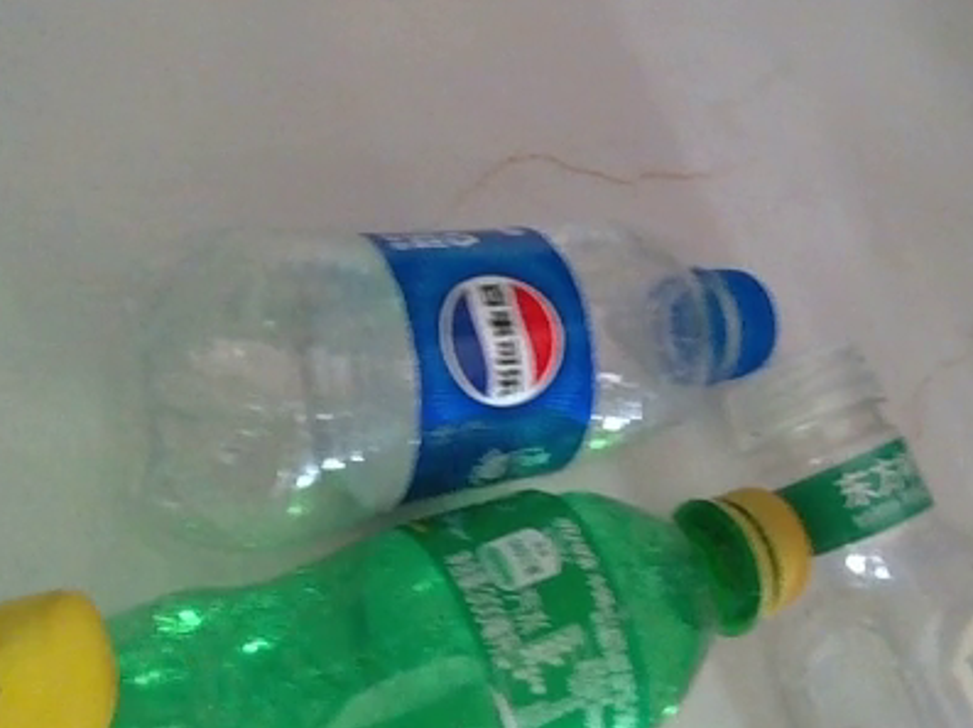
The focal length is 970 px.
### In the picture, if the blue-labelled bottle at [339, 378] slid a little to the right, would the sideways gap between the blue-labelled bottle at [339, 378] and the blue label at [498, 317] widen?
No.

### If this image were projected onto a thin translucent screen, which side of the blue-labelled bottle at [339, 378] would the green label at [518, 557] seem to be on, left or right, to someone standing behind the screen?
Left.

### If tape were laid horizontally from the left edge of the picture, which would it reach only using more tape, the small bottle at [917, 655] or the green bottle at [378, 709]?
The small bottle.

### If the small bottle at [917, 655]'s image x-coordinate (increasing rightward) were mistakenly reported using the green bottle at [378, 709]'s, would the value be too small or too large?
Too small.

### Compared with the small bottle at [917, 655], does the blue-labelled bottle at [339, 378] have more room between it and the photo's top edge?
No.

